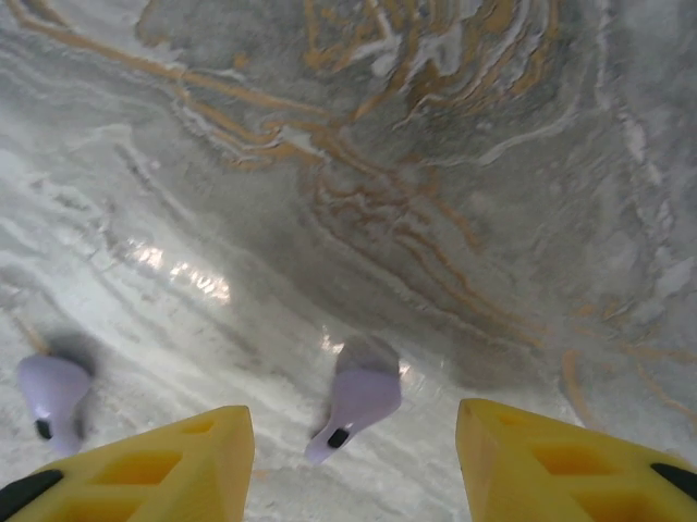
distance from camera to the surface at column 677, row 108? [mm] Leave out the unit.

80

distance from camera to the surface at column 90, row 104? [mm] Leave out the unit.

88

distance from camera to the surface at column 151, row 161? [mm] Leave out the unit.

91

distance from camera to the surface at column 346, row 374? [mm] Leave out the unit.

102

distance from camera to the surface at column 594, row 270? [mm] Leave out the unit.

92

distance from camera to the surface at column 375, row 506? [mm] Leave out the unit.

119

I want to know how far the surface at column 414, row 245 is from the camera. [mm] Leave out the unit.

93

